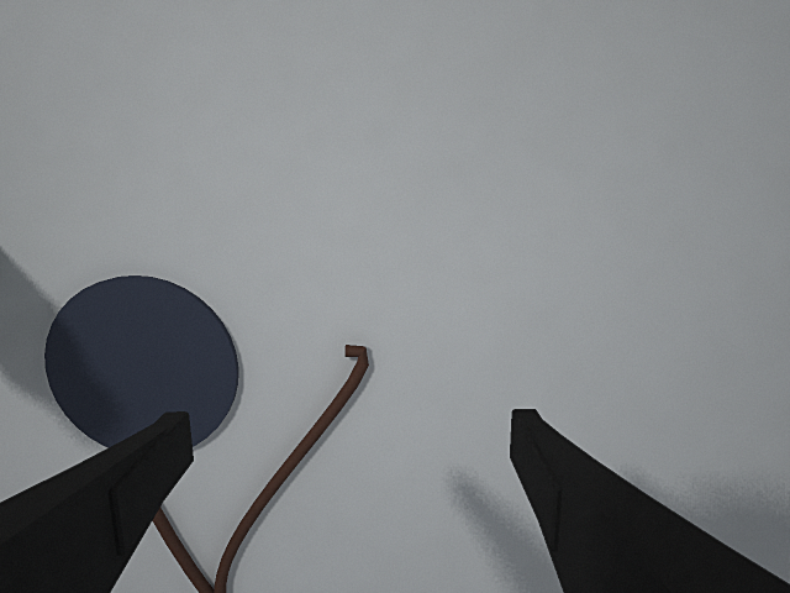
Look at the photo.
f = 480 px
Prompt: How far left or right should I steer the arm to line up with the coaster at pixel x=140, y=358?
A. left by 113 mm
B. right by 113 mm
Response: A

Prompt: Find the left/right offset of the spot at pixel x=388, y=184 relative to the tips of the gripper.
Response: right by 8 mm

Prompt: need to line the fingers up with the spot at pixel x=6, y=146, which way, left or right?
A. left
B. right
Response: A

Prompt: For pointing straight at the spot at pixel x=388, y=184, is the needed shift up or down in the camera frame?
A. up
B. down
Response: A

Prompt: how much further does the gripper need to advance to be level with the coaster
A. 222 mm
B. 119 mm
Response: B

Prompt: Tell me the sideways distance I'd have to cover to line up with the spot at pixel x=136, y=61.
A. right by 102 mm
B. left by 102 mm
Response: B

Prompt: How far should the end effector advance along its axis to be level with the spot at pixel x=136, y=61?
A. 124 mm
B. 78 mm
Response: A

